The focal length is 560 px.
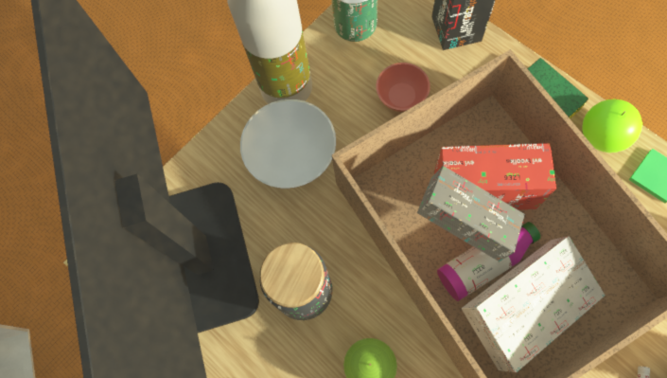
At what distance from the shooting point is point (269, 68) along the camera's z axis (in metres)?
0.813

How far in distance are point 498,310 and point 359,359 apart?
0.189m

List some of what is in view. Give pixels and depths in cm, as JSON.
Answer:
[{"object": "tile", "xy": [658, 175], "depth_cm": 84.8}, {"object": "bowl", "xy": [402, 86], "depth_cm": 92.9}]

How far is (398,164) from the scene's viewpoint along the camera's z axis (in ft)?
2.907

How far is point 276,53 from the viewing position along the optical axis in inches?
30.64

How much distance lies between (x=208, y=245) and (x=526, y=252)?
1.559 feet

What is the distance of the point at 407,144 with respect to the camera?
0.889 meters

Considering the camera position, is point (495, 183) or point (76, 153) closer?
point (76, 153)

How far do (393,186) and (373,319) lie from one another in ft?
0.677

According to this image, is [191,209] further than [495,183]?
Yes

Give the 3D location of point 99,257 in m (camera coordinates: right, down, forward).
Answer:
(-0.212, 0.062, 0.508)

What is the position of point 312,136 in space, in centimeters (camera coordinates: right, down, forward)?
(-3.4, -8.4, 90.7)

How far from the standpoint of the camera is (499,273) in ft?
2.579

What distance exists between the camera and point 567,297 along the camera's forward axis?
0.748 m

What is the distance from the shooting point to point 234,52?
1918 millimetres

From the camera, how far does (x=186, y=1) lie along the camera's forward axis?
78.72 inches

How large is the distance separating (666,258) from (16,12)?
7.102 feet
